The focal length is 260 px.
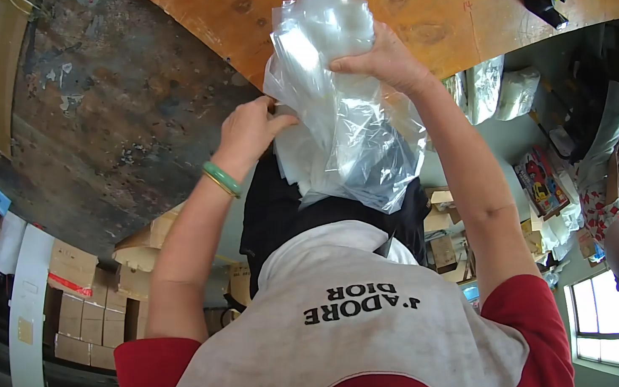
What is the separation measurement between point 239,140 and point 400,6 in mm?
297

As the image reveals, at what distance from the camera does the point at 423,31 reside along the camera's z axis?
12.19 inches

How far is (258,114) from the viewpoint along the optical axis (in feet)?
1.115

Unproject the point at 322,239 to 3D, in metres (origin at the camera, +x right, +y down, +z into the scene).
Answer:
(0.019, 0.065, 0.367)

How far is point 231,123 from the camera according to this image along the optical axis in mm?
342

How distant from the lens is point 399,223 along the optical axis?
0.403 metres

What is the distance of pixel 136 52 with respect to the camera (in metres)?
0.297

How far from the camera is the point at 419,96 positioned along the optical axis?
0.928 feet

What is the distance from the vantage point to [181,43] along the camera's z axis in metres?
0.305

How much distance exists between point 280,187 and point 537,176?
1.857m

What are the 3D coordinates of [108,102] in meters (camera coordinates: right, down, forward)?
(-0.381, -0.174, 0.360)

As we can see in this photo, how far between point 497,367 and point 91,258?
187.4cm

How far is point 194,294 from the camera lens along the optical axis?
0.292m

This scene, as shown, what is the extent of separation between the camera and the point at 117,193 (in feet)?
2.053

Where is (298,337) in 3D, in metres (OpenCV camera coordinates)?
(-0.008, 0.106, 0.171)
